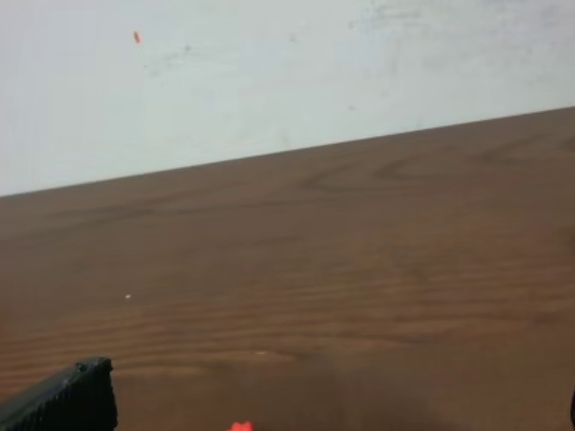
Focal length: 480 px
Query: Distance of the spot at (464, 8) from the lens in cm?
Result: It's about 50.7 centimetres away.
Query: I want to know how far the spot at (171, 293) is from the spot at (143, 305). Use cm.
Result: Straight line: 2.3 centimetres.
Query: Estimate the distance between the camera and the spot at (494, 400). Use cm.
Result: Maybe 26.2 centimetres.
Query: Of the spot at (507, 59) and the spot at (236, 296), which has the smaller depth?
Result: The nearer one is the spot at (236, 296).
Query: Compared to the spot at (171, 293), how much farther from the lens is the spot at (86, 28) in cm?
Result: By about 12.9 centimetres.
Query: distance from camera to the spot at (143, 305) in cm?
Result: 40.5 centimetres from the camera.
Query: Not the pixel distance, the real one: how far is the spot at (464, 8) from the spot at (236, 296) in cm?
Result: They're about 39.2 centimetres apart.
